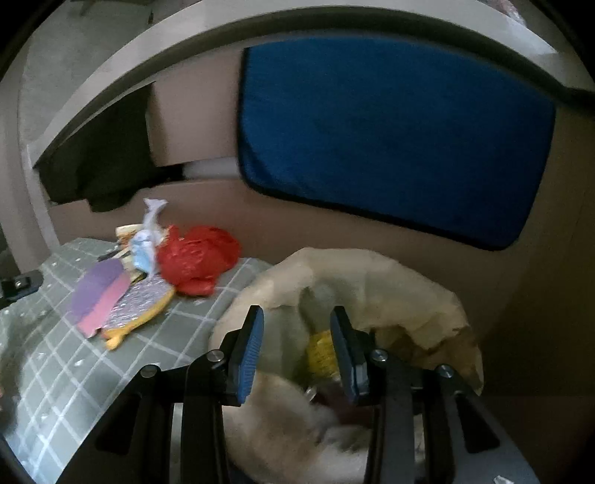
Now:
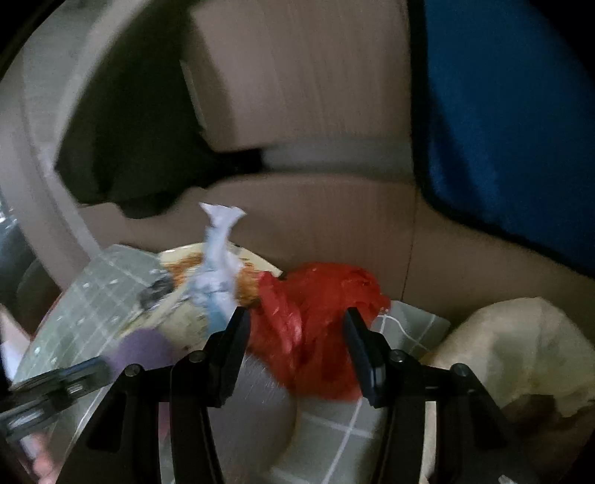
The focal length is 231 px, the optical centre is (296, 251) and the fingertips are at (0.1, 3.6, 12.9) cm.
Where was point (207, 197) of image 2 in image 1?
[148, 195]
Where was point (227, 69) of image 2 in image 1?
[167, 118]
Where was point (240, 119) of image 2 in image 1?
[171, 147]
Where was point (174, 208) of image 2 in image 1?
[129, 203]
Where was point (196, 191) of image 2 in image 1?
[143, 191]
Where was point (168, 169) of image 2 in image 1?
[129, 174]
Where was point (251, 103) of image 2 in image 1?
[178, 138]
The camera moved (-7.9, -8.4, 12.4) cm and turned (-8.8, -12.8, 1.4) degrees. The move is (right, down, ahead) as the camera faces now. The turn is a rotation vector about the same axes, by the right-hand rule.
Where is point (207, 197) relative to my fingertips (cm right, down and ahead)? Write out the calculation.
Same point in image 1: (148, 195)
Lens distortion: too large to triangulate
Depth by eye ≈ 21.2 cm
Right of the camera ≈ -8.9 cm
Down from the camera ≈ -5.4 cm
Offset = (right, down, depth) - fingertips = (-8.9, -5.4, 21.2) - (0.1, 3.6, 12.9) = (-9.0, -9.0, 8.3) cm
Would the fingertips close on that exact spot? no
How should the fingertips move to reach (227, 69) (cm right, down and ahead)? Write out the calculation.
Same point in image 1: (167, 118)
Lens distortion: too large to triangulate
Depth by eye ≈ 11.4 cm
Right of the camera ≈ -4.7 cm
Down from the camera ≈ -12.3 cm
Offset = (right, down, depth) - fingertips = (-4.7, -12.3, 11.4) - (0.1, 3.6, 12.9) = (-4.8, -15.9, -1.5) cm
Would the fingertips close on that exact spot? no
